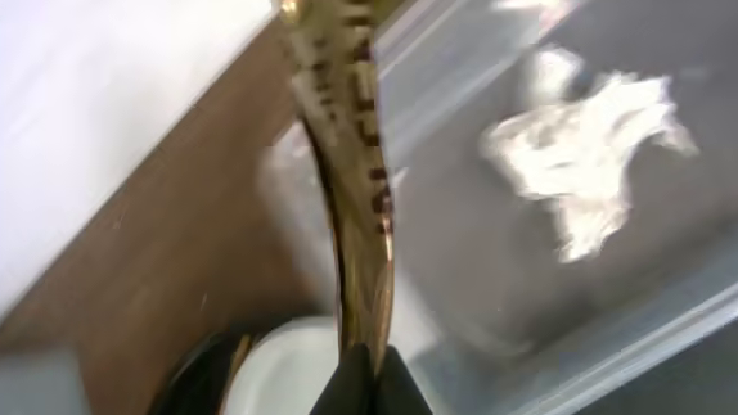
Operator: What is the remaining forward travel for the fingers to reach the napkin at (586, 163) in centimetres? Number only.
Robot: 16.3
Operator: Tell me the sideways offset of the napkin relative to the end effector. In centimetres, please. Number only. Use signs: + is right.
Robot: +12.6
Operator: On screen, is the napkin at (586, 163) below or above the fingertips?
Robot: above
